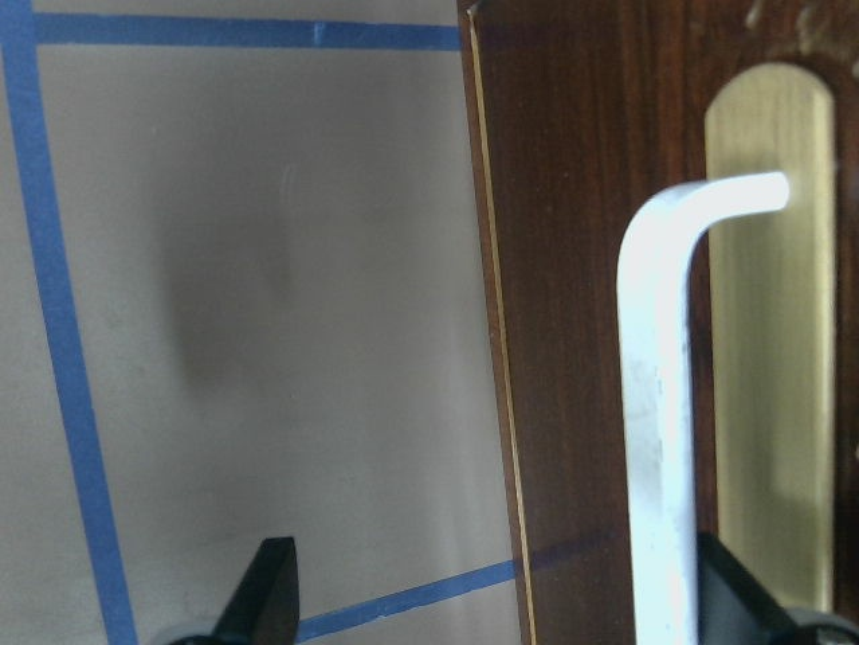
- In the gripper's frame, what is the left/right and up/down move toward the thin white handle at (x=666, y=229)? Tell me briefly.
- Approximately 0.032 m right and 0.080 m up.
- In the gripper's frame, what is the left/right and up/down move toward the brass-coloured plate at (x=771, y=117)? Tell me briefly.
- Approximately 0.055 m right and 0.102 m up.
